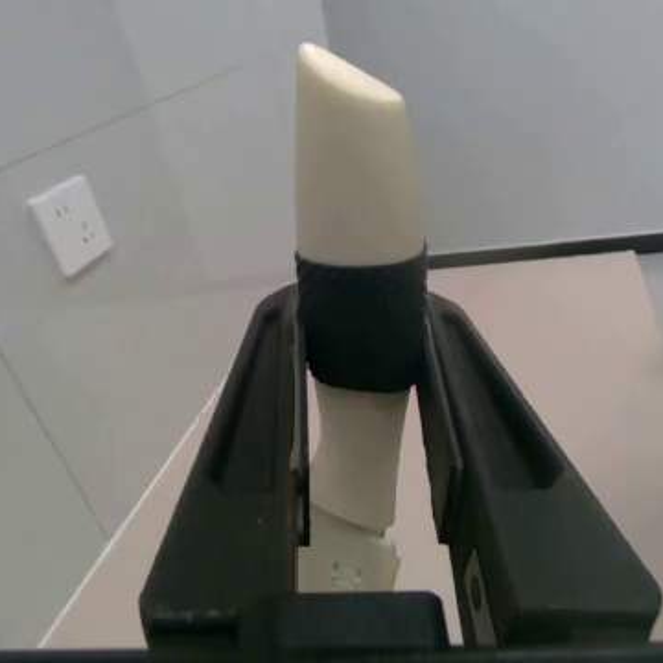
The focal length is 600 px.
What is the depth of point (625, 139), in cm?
199.0
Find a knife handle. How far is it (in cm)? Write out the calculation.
Pixel: (356, 175)
Endpoints: (298, 292), (425, 288)
Span in the image = sqrt((425 - 298)^2 + (292 - 288)^2) = 127 px
Physical span: about 2.2 cm
Depth = focal length * physical span / span in the image = 600 * 2.2 / 127 = 10.4 cm
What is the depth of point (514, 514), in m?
0.071
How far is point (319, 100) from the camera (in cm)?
9.2
